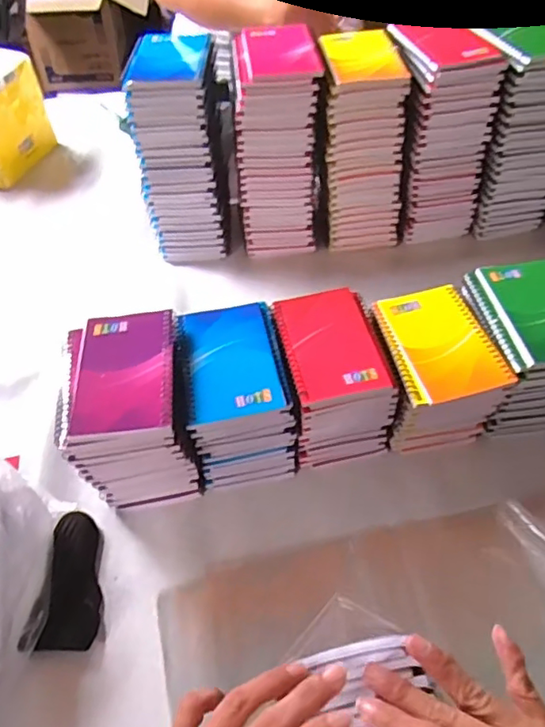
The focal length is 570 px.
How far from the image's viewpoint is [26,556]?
481 mm

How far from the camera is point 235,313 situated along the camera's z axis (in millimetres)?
549

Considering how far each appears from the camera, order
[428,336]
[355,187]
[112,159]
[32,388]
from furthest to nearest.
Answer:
[112,159] → [355,187] → [32,388] → [428,336]

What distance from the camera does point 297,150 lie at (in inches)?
26.18

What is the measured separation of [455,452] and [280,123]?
0.410 meters

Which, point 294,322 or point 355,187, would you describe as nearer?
point 294,322

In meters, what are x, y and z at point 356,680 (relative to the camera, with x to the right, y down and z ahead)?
(0.049, 0.185, 0.330)

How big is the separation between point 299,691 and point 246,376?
25.8 cm

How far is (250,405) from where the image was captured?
18.80 inches

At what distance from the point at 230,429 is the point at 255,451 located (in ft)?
0.172

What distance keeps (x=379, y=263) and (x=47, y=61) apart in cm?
156.4

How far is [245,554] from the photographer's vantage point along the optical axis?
516 millimetres

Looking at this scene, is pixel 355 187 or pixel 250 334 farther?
pixel 355 187

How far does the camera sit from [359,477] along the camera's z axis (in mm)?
553

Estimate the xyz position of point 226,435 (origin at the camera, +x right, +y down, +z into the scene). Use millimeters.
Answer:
(-40, 63, 497)

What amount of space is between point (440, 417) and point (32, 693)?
40.8cm

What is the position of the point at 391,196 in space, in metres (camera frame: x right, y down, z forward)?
(0.153, -0.214, 0.727)

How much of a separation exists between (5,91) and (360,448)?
0.729 m

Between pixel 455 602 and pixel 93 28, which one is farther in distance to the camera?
pixel 93 28

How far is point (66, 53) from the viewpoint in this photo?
5.931ft

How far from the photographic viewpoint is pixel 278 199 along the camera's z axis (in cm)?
71.8

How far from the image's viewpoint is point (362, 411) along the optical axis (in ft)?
1.709

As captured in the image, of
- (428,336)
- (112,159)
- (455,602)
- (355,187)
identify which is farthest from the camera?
(112,159)
